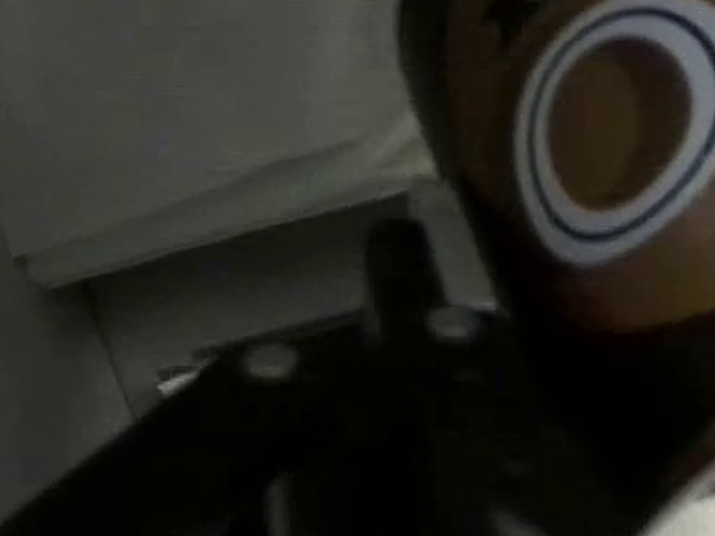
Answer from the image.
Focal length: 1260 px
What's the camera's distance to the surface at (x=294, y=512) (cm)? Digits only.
11
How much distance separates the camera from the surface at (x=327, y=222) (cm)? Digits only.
29
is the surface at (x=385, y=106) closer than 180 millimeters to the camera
No.
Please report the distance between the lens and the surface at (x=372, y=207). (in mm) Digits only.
282
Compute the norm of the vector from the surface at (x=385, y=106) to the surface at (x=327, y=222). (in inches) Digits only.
2
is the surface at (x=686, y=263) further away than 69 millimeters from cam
Yes.
